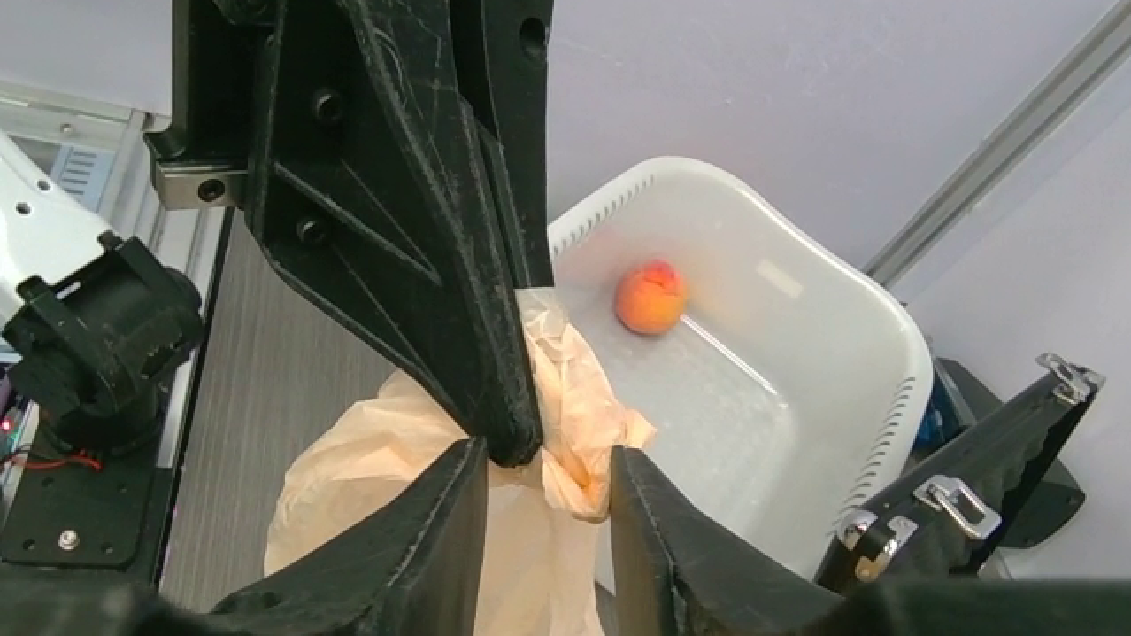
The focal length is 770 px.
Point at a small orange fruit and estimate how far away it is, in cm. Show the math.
Position in the image: (650, 296)
Opposite edges: (624, 325), (678, 271)
Size in the image = sqrt((678 - 624)^2 + (325 - 271)^2) = 76 px
Actual size: about 6.8 cm
Depth = focal length * actual size / size in the image = 770 * 6.8 / 76 = 68.9 cm
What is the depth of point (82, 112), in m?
0.636
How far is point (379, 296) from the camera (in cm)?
16.8
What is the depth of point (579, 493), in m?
0.145
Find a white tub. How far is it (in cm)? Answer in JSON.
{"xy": [793, 388], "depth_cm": 71.0}
